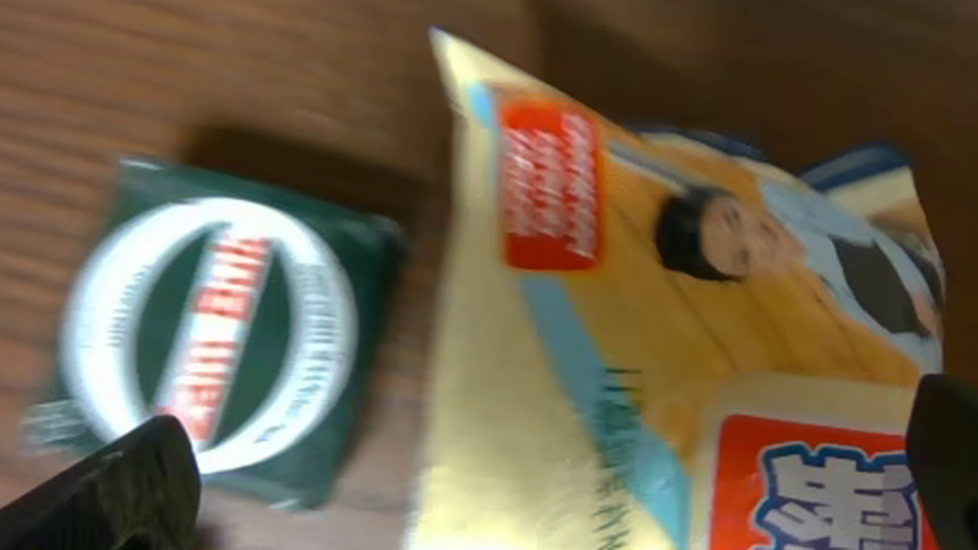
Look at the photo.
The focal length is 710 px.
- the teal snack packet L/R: left
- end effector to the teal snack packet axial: 50 millimetres
